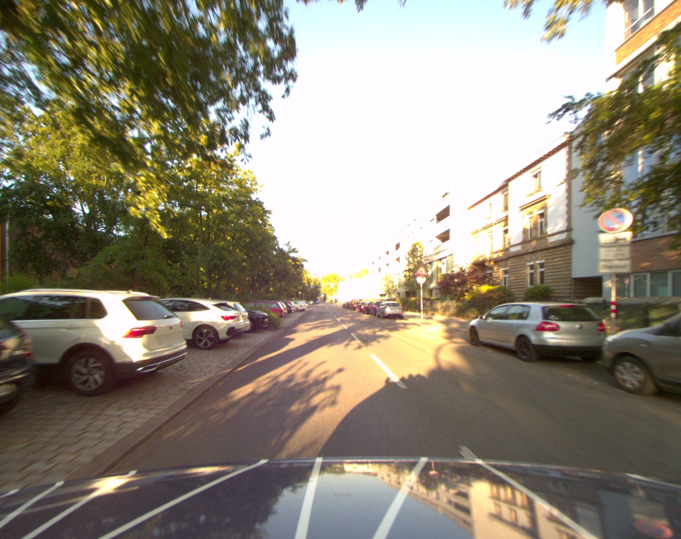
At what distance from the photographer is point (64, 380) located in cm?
420

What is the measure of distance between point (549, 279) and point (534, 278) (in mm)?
2510

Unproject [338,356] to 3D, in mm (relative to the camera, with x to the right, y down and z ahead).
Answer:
(-88, 2544, 8802)

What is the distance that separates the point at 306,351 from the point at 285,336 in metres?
4.61

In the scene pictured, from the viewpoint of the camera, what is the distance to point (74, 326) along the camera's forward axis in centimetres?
447

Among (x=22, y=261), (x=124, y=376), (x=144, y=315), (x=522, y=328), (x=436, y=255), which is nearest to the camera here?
(x=124, y=376)

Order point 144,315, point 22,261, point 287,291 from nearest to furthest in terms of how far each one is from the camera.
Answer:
point 144,315 → point 22,261 → point 287,291

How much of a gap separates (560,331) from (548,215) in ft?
66.8

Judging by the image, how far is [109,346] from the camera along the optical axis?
14.2 feet

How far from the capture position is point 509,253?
93.8 feet

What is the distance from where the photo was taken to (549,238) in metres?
23.9

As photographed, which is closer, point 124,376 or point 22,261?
point 124,376

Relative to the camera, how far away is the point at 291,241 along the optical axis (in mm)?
49431

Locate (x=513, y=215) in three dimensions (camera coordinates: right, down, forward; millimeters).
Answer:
(14770, -4405, 28455)

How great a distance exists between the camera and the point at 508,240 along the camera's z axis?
99.2 feet

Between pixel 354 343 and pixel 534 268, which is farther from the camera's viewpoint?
pixel 534 268

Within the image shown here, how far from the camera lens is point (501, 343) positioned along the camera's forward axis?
8808 mm

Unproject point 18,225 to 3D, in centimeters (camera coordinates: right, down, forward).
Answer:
(-2193, -294, 2005)

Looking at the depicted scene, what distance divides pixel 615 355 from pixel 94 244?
92.3ft

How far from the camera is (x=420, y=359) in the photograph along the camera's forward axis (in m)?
8.30

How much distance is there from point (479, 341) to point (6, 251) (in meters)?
33.1

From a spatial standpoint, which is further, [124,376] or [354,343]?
[354,343]

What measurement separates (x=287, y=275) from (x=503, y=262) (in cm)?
2528
